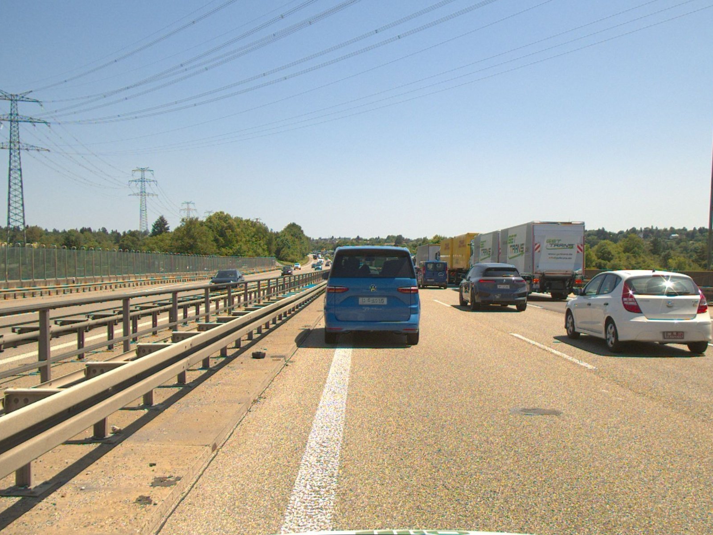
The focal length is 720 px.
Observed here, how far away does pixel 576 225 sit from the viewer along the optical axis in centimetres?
3437

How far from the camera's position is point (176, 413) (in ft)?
22.9

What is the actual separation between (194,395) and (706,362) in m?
8.43

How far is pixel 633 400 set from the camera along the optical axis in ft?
27.2

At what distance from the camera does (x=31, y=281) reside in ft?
173

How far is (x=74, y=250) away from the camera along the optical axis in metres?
60.7

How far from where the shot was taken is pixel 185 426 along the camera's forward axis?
6531mm

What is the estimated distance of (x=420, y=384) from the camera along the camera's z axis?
9.23m

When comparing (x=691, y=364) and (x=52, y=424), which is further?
(x=691, y=364)

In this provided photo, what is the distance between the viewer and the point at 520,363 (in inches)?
449

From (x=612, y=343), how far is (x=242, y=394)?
815cm

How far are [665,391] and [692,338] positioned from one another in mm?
3941

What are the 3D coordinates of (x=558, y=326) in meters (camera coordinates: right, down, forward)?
(5.38, 1.49, 19.03)

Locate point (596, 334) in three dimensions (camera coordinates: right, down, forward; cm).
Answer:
(480, 127, 1429)

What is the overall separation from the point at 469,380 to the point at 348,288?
13.8 ft

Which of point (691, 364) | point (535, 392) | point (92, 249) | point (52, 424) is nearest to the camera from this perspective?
point (52, 424)

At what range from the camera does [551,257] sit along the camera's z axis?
1349 inches

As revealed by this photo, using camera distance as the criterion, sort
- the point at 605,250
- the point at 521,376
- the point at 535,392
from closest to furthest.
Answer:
the point at 535,392 → the point at 521,376 → the point at 605,250

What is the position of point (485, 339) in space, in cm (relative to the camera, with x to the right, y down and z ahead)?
(277, 146, 1532)

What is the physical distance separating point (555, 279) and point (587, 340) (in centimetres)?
2082

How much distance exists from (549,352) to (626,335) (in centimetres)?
138

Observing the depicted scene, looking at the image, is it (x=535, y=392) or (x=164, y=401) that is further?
(x=535, y=392)

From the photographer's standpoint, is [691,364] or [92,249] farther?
[92,249]
